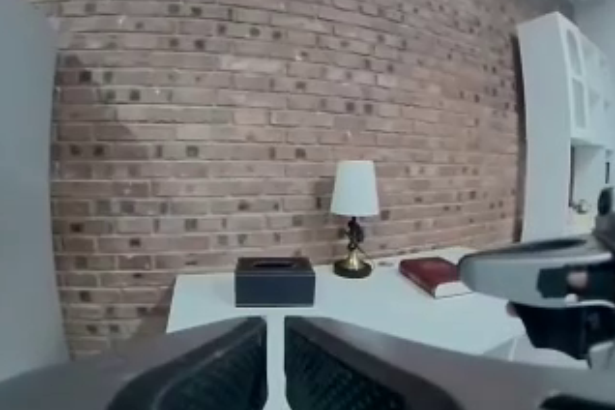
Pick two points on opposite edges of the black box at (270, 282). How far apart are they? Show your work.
Physical span ~ 19.5 cm
Edges: (234, 282), (314, 282)
Span in pixels = 314 - 234 = 80 px
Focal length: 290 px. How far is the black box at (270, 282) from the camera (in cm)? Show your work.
Distance from the camera = focal length * physical span / span in pixels = 290 * 19.5 / 80 = 70.7 cm
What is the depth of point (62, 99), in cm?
78.7
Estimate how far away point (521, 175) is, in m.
1.324
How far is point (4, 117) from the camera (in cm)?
49.1
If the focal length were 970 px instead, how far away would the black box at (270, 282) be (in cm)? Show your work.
Distance from the camera = focal length * physical span / span in pixels = 970 * 19.5 / 80 = 236.4 cm
